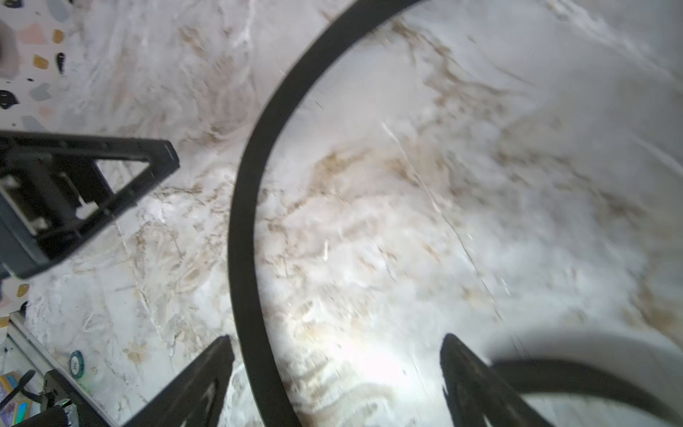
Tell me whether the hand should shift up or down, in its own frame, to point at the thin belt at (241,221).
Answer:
Move the gripper down.
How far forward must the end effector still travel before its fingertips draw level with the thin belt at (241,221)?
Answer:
About 15.6 centimeters.
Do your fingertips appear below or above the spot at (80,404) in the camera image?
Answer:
The fingertips appear above the spot at (80,404) in the camera image.
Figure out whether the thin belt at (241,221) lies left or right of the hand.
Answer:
Looks like left.
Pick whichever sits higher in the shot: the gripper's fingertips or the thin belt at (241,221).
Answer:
In the shot, the thin belt at (241,221) appears higher than the gripper's fingertips.
